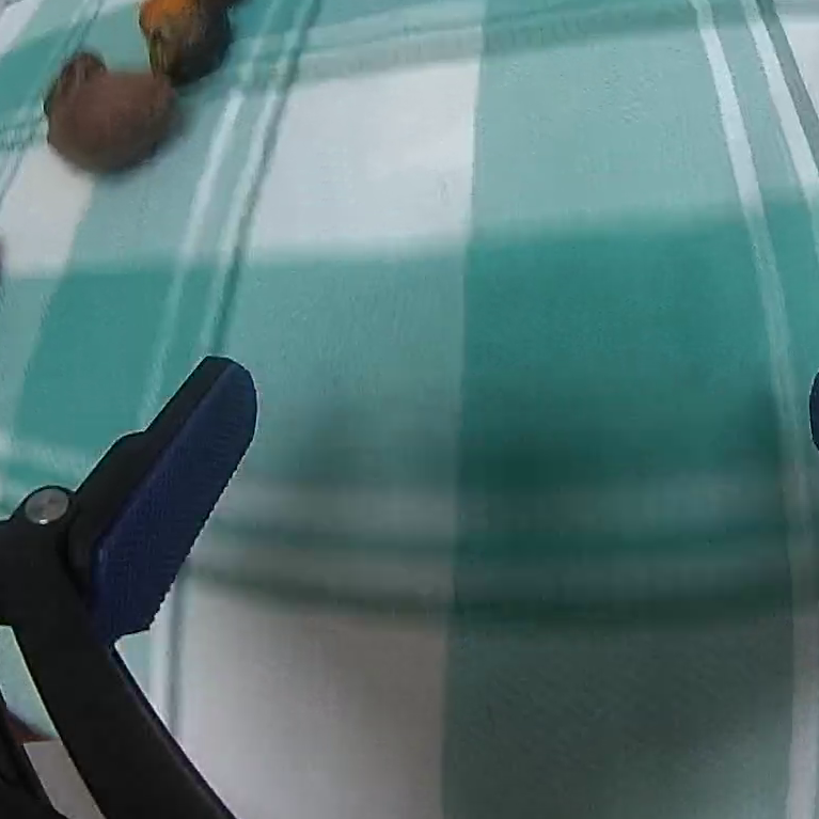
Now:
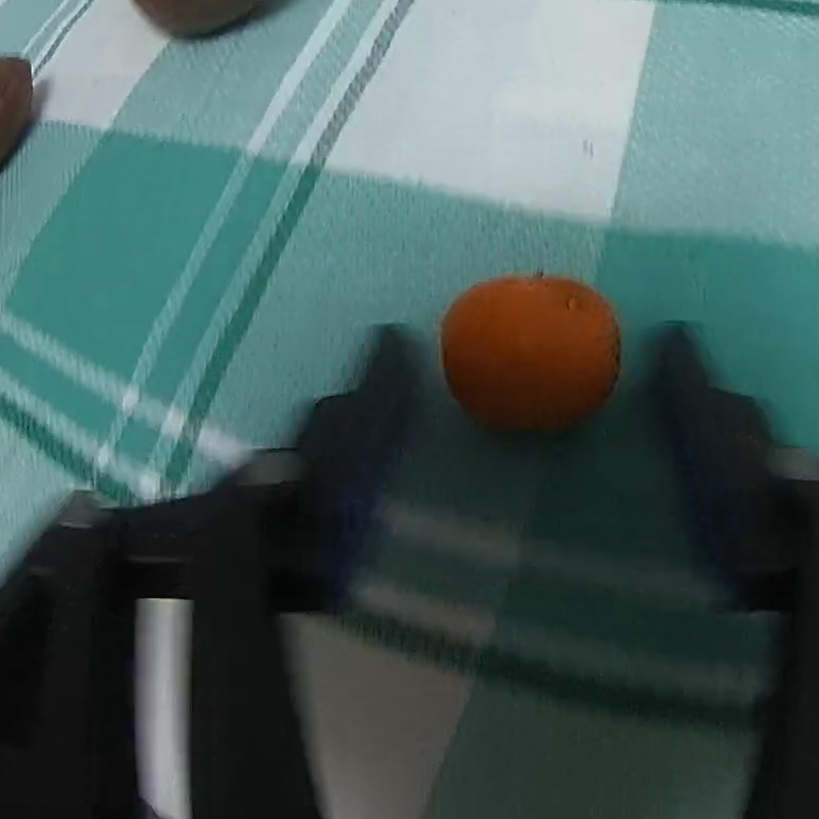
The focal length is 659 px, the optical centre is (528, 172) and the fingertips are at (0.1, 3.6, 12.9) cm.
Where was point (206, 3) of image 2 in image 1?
[119, 143]
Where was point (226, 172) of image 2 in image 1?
[168, 280]
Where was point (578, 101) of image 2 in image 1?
[430, 153]
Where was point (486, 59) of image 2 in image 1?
[352, 137]
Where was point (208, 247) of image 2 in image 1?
[168, 342]
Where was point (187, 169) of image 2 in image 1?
[136, 285]
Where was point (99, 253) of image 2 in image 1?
[82, 370]
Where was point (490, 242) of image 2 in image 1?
[382, 285]
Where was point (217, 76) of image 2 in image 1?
[142, 202]
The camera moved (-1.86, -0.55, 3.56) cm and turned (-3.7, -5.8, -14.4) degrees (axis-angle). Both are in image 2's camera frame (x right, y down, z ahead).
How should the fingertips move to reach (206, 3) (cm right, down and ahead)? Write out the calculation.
In image 1: (119, 143)
Lens distortion: too large to triangulate
Depth by eye ≈ 18.7 cm
Right of the camera ≈ -10.3 cm
Down from the camera ≈ -5.4 cm
Offset = (right, down, depth) - fingertips = (-10.3, -5.4, 18.7) - (0.1, 3.6, 12.9) = (-10.4, -9.0, 5.8) cm
Between the fingers? no
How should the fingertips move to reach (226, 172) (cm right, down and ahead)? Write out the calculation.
In image 1: (168, 280)
Lens distortion: too large to triangulate
Depth by eye ≈ 16.7 cm
Right of the camera ≈ -8.3 cm
Down from the camera ≈ 0.0 cm
Offset = (right, down, depth) - fingertips = (-8.3, 0.0, 16.7) - (0.1, 3.6, 12.9) = (-8.4, -3.6, 3.8) cm
Between the fingers? no
